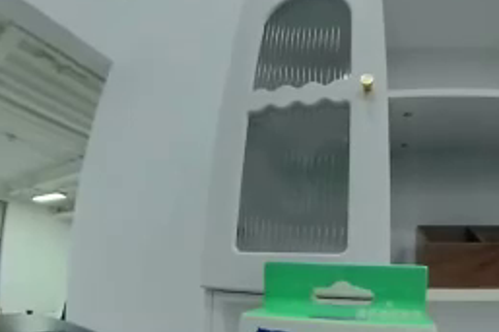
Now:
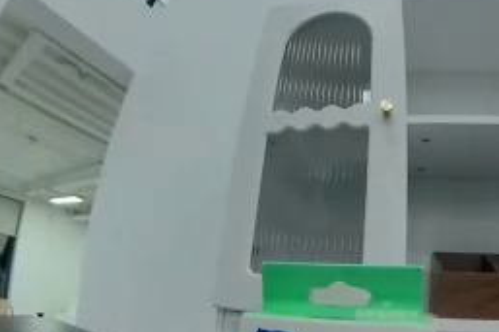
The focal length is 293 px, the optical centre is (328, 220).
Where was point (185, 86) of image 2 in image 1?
[164, 73]
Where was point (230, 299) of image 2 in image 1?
[217, 279]
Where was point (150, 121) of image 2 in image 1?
[130, 110]
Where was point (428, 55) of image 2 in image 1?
[408, 32]
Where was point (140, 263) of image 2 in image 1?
[127, 253]
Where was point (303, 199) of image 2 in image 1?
[287, 176]
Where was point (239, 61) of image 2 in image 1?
[218, 45]
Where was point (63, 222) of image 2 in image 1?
[47, 220]
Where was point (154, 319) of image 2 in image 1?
[144, 309]
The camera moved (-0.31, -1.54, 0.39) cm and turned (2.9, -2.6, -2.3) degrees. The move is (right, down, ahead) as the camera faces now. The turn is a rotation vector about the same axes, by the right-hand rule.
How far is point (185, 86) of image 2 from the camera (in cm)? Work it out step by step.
Same point in image 1: (164, 73)
Lens distortion: too large to triangulate
Depth by eye ≈ 118.0 cm
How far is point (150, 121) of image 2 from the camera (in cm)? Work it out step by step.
Same point in image 1: (130, 110)
Lens distortion: too large to triangulate
Depth by eye ≈ 121.2 cm
